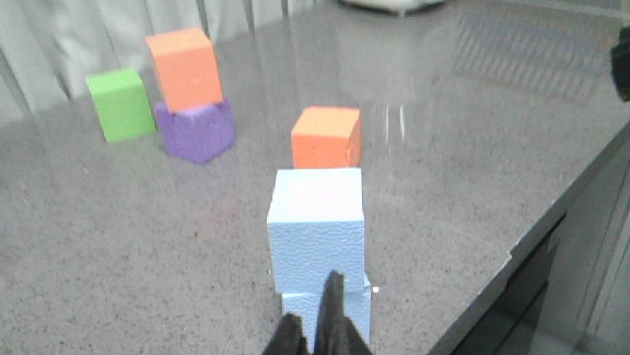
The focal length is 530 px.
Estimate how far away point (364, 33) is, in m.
0.932
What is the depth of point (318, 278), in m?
0.348
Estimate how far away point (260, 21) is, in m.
0.981
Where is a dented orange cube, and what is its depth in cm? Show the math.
Pixel: (326, 133)
Edge pixels: (292, 137), (360, 137)
Span in pixels = 360 - 292 = 68 px
Physical span ≈ 7.2 cm
Distance = focal length × physical span / span in pixels = 530 × 7.2 / 68 = 56.1 cm
